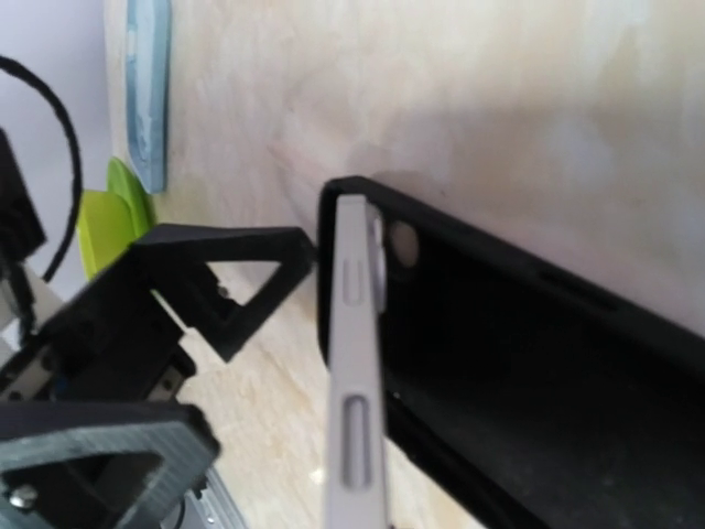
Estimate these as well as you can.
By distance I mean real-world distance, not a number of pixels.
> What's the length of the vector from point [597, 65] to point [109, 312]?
186 mm
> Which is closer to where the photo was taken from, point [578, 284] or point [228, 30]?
Point [578, 284]
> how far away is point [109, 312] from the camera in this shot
208 mm
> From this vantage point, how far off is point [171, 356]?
240 mm
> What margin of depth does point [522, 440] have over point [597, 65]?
32 mm
